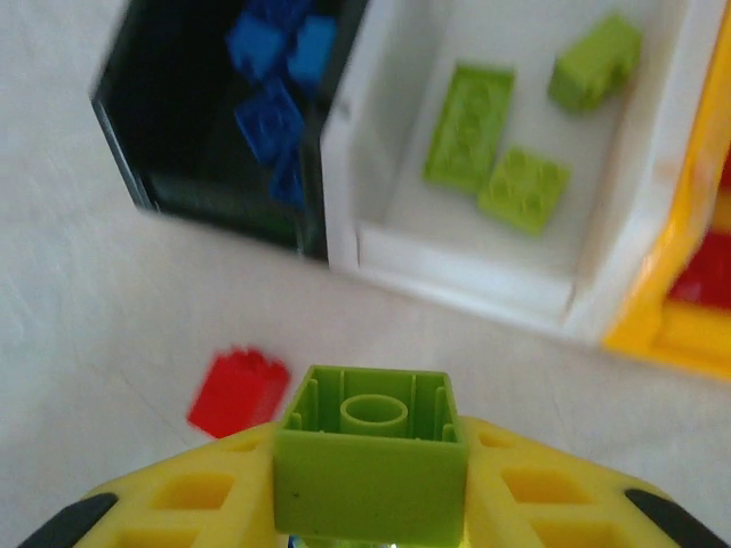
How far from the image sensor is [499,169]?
218 mm

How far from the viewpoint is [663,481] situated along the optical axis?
0.633 ft

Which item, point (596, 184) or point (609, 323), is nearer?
point (609, 323)

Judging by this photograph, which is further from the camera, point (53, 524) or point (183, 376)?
point (183, 376)

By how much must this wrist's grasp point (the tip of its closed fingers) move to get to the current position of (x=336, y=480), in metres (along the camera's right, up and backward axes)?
(-0.006, -0.001, 0.015)

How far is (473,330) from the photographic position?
0.732 feet

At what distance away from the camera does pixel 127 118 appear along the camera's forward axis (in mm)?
223

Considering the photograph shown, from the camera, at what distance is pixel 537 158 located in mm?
214

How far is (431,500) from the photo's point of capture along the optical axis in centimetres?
7.6

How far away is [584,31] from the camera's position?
9.02 inches

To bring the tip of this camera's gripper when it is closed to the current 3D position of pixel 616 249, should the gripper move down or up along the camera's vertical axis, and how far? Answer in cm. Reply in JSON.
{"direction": "up", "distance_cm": 4.4}

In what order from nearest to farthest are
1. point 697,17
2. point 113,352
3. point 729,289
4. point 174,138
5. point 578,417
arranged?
point 697,17 < point 729,289 < point 578,417 < point 174,138 < point 113,352

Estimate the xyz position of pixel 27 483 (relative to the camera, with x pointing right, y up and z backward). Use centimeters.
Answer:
(-20.8, -13.0, -27.8)

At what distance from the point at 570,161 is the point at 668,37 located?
0.229ft

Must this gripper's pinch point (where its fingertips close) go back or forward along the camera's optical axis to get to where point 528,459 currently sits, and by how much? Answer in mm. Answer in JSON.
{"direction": "back", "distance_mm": 21}

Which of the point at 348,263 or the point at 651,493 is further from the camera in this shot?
the point at 348,263

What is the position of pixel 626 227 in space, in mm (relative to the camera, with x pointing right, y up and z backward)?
(86, 15, -143)

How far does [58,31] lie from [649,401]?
0.447 meters

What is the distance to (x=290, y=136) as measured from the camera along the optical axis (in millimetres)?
239

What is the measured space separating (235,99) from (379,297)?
6.03 inches

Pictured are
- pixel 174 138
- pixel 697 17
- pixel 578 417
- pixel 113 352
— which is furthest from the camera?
pixel 113 352

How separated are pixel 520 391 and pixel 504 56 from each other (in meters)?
0.174

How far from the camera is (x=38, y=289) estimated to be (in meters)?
0.300

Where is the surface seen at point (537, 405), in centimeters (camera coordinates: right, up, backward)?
(8.3, -6.1, -21.0)

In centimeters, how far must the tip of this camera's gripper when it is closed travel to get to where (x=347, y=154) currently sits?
11.5

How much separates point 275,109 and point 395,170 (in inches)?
2.90

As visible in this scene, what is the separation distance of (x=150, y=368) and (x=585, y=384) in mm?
239
